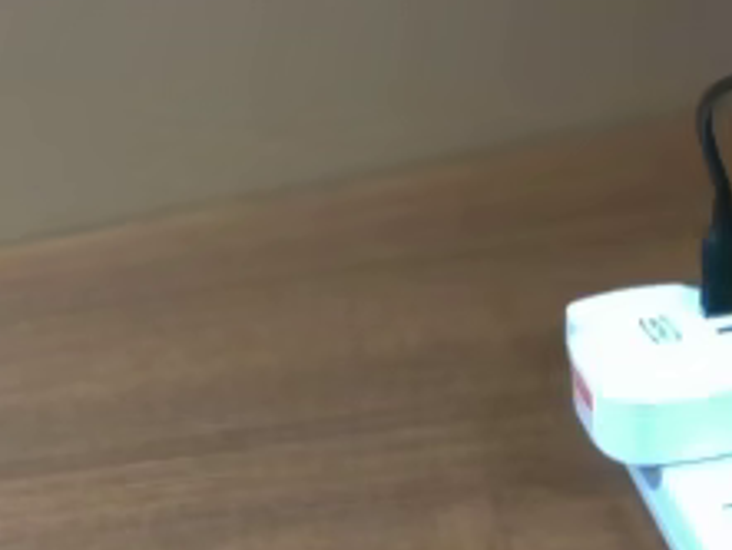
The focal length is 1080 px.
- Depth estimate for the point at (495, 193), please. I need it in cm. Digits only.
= 59.3
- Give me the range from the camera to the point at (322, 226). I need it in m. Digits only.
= 0.584
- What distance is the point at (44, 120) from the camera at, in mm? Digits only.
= 588
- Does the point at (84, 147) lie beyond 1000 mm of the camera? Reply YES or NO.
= NO
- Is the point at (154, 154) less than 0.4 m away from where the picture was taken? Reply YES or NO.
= NO
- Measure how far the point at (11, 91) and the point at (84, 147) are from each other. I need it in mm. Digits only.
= 53
